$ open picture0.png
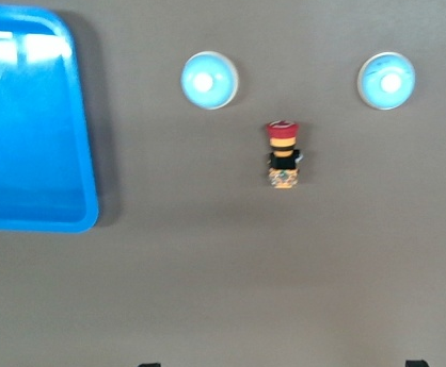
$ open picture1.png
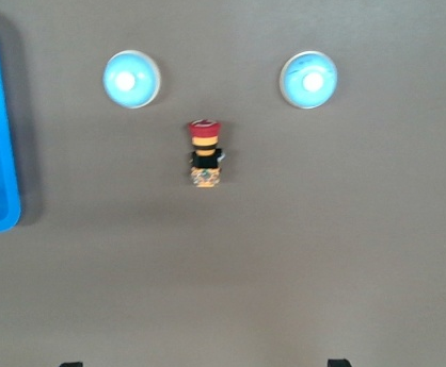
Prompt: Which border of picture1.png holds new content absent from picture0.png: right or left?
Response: Right.

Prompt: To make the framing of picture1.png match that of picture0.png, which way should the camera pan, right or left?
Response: Left.

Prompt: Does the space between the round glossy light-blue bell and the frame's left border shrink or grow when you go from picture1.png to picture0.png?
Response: Grow.

